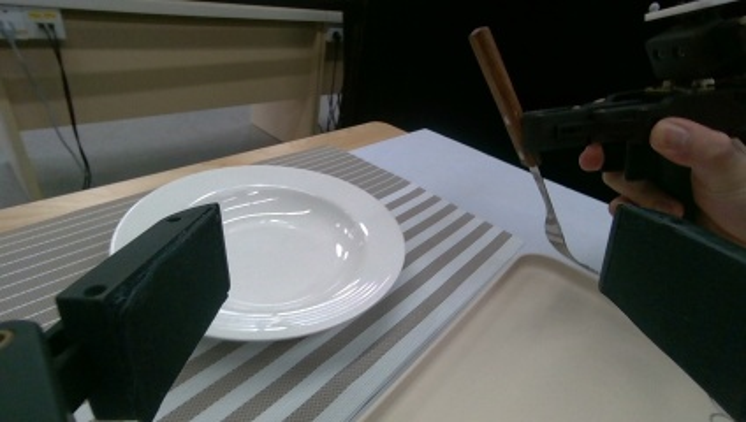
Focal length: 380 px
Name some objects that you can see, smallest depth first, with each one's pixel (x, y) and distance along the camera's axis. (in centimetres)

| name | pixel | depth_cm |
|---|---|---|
| beige tray | [542, 343] | 28.5 |
| white plate | [308, 252] | 33.4 |
| striped placemat | [453, 254] | 36.9 |

